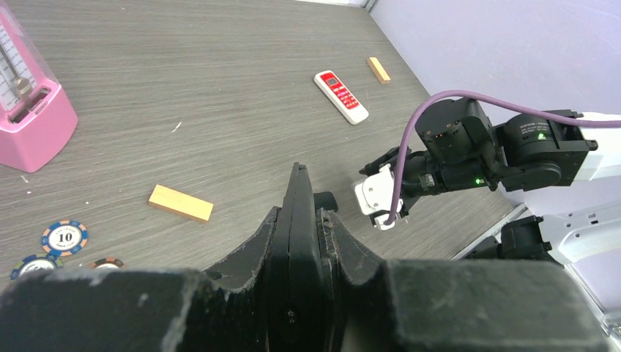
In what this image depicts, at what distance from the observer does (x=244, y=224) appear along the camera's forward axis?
44.1 cm

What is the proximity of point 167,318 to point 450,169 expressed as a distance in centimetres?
40.8

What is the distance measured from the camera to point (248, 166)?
1.608 ft

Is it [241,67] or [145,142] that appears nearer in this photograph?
[145,142]

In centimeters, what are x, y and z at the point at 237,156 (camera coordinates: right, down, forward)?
(-11.3, -3.1, 49.1)

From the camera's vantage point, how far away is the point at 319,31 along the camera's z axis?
0.775 metres

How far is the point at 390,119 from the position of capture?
72.2 cm

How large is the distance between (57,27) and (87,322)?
60.9 centimetres

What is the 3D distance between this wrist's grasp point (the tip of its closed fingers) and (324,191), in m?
0.384

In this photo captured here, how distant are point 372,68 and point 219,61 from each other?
0.392 metres

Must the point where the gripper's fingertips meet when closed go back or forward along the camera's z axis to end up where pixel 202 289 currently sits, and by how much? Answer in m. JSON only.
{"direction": "back", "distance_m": 0.114}

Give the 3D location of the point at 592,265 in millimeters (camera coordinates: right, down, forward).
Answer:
(635, 198, 704)

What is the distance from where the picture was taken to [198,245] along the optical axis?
39.9cm

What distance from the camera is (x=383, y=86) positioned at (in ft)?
2.562

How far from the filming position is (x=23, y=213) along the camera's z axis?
0.336m

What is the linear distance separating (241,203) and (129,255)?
0.153 meters

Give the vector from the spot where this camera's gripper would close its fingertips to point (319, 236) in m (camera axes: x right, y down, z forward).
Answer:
(0.006, 0.002, -0.044)

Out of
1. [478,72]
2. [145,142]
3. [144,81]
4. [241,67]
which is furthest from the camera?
[478,72]

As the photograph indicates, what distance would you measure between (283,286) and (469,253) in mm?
624

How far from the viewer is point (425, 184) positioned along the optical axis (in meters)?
0.418

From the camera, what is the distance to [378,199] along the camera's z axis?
0.382 meters

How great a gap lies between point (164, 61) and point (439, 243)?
58.2 centimetres

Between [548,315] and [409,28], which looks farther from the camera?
[409,28]

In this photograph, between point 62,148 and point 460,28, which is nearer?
point 62,148

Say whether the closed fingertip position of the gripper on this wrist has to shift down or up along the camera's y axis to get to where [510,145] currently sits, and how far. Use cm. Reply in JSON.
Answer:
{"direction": "up", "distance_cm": 5.3}

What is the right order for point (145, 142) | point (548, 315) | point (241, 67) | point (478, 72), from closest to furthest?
1. point (548, 315)
2. point (145, 142)
3. point (241, 67)
4. point (478, 72)

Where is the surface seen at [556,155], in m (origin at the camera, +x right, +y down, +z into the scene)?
(0.253, -0.021, 0.321)
